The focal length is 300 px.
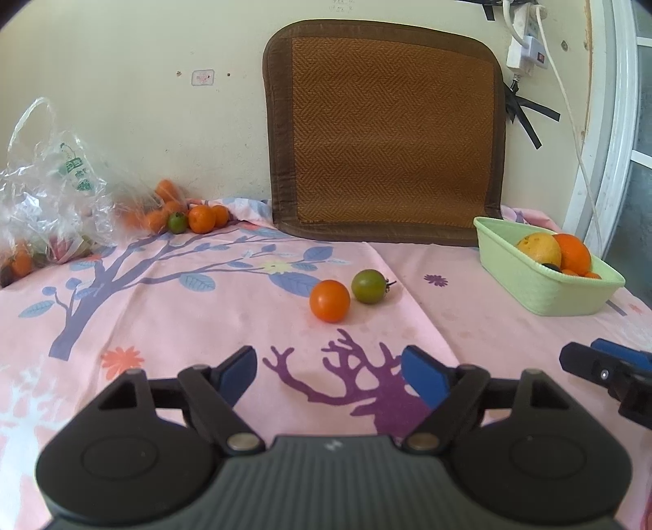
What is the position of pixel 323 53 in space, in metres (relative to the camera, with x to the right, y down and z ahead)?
(-0.015, -0.312, 0.331)

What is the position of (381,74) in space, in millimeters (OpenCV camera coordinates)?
(68, -293, 356)

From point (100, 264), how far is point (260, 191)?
0.848 ft

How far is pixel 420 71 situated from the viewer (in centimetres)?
35.5

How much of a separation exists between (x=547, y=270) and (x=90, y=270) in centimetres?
45.1

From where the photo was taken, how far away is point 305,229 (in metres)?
0.387

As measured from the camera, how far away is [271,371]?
0.576 ft

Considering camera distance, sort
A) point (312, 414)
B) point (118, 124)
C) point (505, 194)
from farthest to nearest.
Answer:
point (505, 194), point (118, 124), point (312, 414)

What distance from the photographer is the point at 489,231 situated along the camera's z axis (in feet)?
0.999

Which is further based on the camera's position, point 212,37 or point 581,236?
point 581,236

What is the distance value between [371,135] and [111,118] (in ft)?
1.339

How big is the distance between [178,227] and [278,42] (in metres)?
0.289

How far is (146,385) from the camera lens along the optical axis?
78 mm

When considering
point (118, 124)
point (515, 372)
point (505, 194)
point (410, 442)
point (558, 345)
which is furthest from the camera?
point (505, 194)

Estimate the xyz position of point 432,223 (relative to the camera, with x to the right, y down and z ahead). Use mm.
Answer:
(148, -86, 436)

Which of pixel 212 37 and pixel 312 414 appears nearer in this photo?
pixel 312 414

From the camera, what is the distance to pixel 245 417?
0.474 ft

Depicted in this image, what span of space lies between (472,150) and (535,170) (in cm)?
18.5

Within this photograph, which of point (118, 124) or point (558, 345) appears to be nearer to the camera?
point (558, 345)

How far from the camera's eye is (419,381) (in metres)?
0.119

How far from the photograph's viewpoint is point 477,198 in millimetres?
468

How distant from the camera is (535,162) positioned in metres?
0.469

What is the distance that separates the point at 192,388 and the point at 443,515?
76 mm
